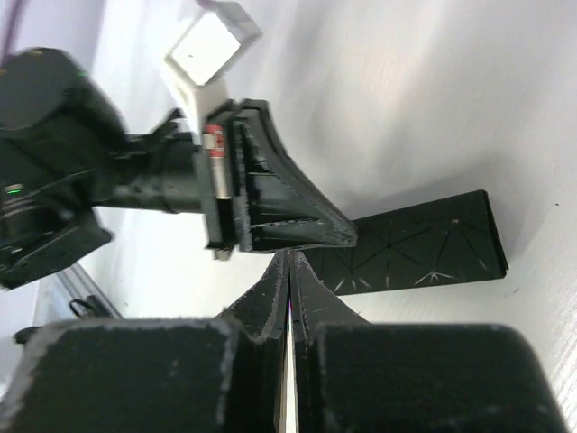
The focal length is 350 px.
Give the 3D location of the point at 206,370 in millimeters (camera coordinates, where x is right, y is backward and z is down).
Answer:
(-7, -31, 14)

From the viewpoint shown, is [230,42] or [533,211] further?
[533,211]

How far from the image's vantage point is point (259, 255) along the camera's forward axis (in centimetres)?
38.5

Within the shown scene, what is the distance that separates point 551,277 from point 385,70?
0.669ft

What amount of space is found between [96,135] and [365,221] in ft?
0.65

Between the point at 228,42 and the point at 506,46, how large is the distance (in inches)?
7.84

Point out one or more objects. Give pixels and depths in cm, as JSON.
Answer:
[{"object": "white block", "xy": [209, 50], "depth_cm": 19.5}]

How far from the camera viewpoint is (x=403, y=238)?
255mm

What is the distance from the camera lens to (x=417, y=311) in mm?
284

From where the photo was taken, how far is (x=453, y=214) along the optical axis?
234mm

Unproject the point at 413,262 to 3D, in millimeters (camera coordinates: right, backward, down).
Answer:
(88, -249, 36)

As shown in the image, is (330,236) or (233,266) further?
(233,266)

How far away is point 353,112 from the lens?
324 millimetres

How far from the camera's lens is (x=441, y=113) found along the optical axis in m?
0.28

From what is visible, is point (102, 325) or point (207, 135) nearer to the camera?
point (102, 325)

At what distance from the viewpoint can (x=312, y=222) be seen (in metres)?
0.26

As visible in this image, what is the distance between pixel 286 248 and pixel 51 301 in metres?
0.69

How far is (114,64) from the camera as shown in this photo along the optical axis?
1.895 ft
